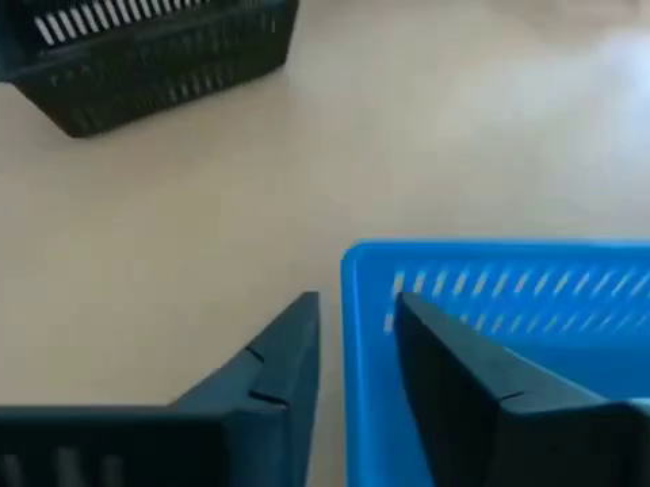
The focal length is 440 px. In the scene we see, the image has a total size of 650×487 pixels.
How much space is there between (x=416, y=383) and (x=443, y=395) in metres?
0.014

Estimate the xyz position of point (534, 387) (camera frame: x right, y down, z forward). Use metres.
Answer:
(0.030, 0.021, 0.063)

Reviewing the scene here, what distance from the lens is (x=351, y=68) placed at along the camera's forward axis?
0.951 ft

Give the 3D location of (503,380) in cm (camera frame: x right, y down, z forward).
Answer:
(2.6, 2.0, 6.5)

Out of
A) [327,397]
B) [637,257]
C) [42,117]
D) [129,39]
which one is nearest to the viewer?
[637,257]

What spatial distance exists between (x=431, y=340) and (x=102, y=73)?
0.726 ft

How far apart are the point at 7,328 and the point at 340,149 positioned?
18.0 centimetres

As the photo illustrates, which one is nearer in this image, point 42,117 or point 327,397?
point 327,397

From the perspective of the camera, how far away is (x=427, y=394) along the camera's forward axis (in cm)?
8.5

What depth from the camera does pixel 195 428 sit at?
34 millimetres

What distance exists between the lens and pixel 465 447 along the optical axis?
7.0 centimetres

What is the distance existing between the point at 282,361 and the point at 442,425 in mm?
32

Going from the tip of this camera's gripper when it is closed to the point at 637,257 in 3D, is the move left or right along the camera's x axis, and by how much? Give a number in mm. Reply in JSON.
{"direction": "right", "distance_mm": 89}

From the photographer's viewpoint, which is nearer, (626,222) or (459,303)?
(459,303)

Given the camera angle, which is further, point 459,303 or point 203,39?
point 203,39

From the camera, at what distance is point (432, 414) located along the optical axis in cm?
8.3

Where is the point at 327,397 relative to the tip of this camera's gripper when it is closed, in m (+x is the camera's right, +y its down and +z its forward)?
(-0.010, 0.041, 0.064)

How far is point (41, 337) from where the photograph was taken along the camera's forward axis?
186mm

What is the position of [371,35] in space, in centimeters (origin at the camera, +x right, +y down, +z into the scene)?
(3.3, -14.7, 31.2)

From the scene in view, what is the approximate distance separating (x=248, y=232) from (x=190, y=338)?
59 millimetres

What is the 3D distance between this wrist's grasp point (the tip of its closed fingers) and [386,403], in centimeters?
7.3

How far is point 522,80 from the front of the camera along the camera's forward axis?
0.285 m

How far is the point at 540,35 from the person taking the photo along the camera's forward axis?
1.034 ft

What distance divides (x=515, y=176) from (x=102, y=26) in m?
0.292

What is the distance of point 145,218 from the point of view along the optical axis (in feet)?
0.723

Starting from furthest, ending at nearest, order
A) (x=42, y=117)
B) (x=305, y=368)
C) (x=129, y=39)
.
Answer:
(x=42, y=117) > (x=129, y=39) > (x=305, y=368)

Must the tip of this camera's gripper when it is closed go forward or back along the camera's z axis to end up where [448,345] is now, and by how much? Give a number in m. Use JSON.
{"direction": "back", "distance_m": 0.033}
